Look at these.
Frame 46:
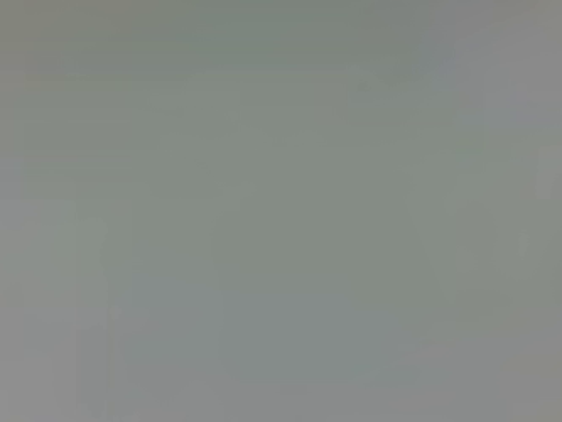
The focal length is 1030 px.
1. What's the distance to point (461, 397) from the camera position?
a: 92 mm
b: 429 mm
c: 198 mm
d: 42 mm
b
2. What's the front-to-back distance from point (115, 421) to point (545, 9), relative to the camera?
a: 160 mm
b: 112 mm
a
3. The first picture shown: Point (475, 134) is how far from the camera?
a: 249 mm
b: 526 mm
b
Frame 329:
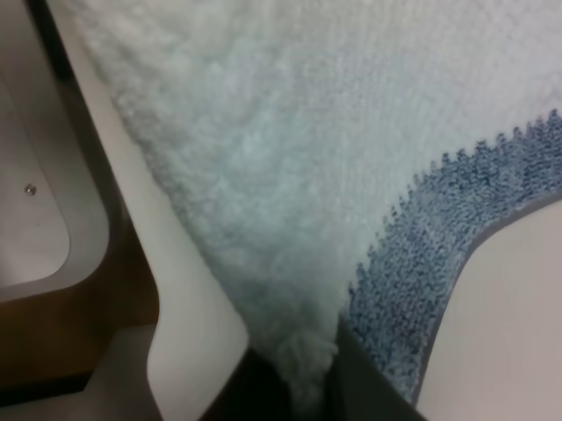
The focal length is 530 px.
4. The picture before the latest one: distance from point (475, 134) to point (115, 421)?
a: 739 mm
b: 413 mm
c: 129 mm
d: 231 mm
d
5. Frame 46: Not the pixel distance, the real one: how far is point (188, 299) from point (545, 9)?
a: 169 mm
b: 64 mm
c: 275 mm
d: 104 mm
c
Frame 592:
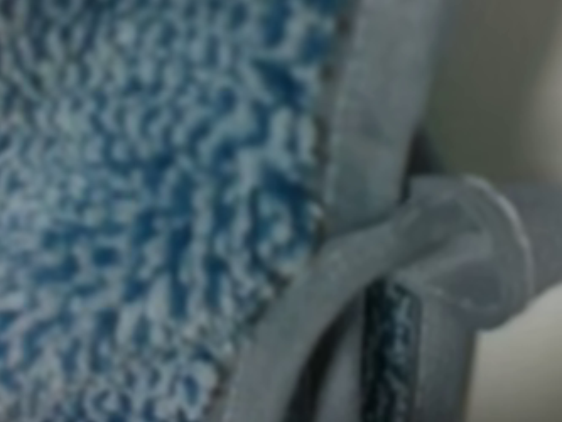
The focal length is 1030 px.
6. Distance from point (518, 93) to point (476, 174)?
10 mm
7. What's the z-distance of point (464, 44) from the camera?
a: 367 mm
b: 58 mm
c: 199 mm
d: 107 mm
d
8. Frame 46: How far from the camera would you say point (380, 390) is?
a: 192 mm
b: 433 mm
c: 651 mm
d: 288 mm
b
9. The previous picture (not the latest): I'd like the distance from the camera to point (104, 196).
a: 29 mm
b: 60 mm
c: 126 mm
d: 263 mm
d
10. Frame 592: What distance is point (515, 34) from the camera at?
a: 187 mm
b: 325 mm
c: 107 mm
c
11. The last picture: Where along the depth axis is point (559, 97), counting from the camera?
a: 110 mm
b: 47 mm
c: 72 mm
a
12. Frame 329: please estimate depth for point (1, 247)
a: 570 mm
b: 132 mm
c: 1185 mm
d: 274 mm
d
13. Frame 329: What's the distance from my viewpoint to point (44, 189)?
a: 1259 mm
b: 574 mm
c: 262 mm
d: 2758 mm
c
